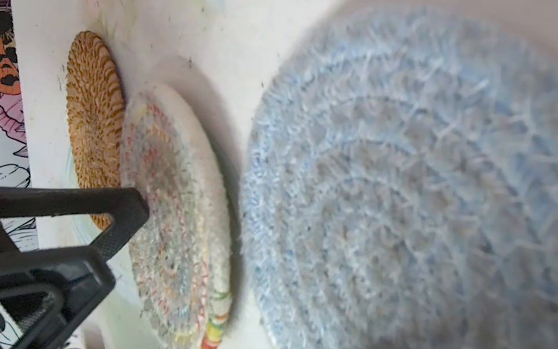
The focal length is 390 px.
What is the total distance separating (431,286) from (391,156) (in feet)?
0.082

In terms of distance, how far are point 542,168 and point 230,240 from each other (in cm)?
10.0

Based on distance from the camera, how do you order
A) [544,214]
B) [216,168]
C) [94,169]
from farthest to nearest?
1. [94,169]
2. [216,168]
3. [544,214]

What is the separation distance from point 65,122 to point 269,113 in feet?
0.860

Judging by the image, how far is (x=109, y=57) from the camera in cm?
21.5

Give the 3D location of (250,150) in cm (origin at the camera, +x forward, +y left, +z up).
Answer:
(12.0, 0.8, 0.7)

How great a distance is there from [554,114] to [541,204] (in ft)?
0.044

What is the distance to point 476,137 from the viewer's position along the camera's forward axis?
64 mm

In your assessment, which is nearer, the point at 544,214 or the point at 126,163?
the point at 544,214

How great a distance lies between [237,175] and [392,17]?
72 mm

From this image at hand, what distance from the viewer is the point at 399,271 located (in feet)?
0.254

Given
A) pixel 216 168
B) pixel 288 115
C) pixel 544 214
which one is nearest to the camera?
pixel 544 214

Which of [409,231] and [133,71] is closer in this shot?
[409,231]

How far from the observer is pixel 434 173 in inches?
2.76

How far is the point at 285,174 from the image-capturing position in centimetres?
10.5

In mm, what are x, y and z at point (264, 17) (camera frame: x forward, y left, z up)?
(113, 3, 41)

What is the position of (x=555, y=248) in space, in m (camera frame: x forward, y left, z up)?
(0.055, -0.043, -0.011)

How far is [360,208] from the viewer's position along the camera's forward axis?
0.085 meters

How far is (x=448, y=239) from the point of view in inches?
2.69

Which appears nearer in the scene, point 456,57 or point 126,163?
point 456,57

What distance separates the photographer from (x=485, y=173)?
0.063m

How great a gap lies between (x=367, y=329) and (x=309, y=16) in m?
0.071

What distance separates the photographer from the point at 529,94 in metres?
0.058
